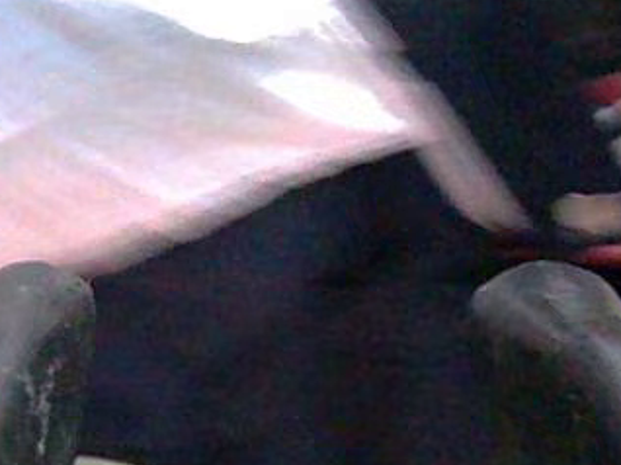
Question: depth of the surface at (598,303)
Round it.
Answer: 3 in

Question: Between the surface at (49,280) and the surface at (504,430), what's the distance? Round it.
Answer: 2 in

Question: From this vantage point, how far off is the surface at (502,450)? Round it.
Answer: 4 in

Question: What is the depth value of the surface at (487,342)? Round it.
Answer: 4 in

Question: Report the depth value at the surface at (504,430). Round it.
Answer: 4 in

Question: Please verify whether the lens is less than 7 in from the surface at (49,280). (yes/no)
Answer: yes

